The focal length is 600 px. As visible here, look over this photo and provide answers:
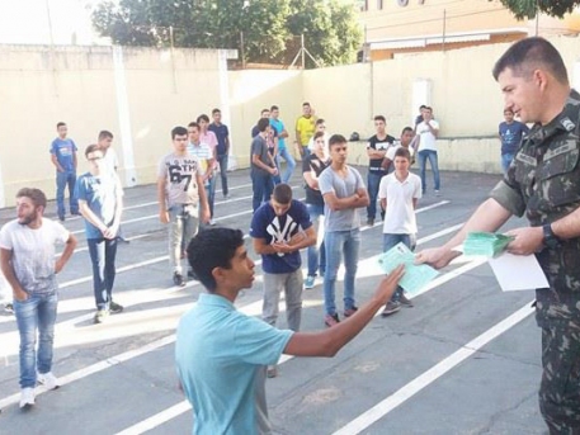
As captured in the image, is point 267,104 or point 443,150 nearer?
point 443,150

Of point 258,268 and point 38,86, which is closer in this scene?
point 258,268

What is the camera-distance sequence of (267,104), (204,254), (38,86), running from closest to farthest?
(204,254) → (38,86) → (267,104)

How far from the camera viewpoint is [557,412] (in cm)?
248

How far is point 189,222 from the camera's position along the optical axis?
7793mm

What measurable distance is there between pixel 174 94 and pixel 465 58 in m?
8.21

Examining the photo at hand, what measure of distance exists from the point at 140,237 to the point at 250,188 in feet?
16.8

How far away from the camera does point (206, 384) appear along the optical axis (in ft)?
7.33

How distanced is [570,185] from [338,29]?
25483mm

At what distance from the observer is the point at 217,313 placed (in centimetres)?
227

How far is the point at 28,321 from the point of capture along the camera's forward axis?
4742 millimetres

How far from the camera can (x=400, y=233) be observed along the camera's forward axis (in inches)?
248

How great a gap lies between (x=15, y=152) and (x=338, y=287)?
33.3 feet

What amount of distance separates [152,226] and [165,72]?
7.14 m

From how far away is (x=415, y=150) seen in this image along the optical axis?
12327 mm

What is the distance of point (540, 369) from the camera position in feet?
15.7

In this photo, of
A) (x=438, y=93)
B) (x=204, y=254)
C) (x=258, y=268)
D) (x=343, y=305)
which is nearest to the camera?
(x=204, y=254)

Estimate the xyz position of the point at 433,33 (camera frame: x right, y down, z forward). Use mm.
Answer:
(6750, -8662, 27933)

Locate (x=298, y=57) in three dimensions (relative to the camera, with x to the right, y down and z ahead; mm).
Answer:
(372, -6641, 24829)

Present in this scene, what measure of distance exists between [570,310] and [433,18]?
2791cm

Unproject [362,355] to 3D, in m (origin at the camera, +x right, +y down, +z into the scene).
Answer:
(0.64, 1.23, 5.30)

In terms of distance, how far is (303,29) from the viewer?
2493 cm

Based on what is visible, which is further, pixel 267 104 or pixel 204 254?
pixel 267 104
